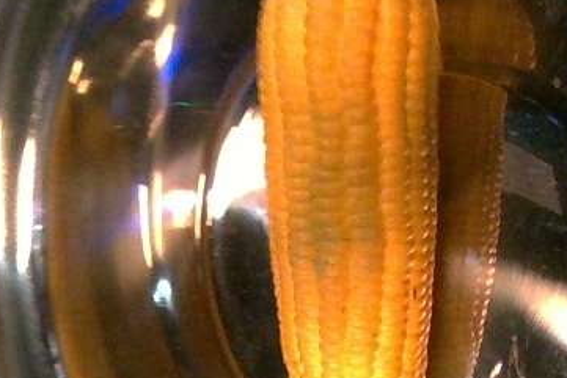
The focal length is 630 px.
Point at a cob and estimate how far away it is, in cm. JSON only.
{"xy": [349, 24], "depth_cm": 13.7}
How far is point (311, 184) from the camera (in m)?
0.152
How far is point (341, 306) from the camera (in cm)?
16.1
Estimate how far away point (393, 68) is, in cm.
14.1
